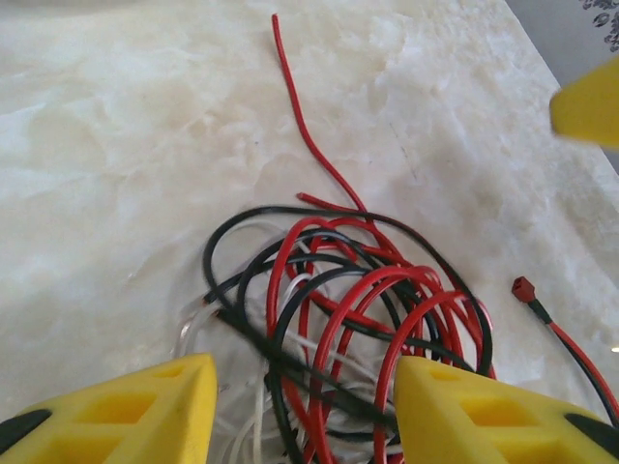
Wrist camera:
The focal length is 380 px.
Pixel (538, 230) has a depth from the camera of 28.0cm.
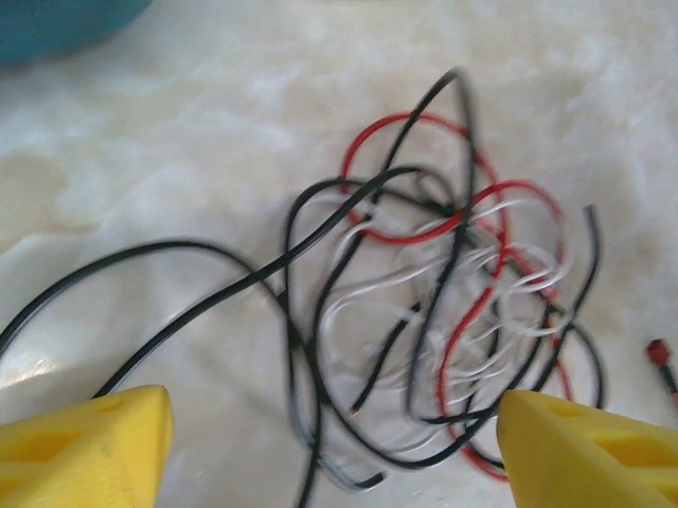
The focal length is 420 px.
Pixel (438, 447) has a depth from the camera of 17.0cm.
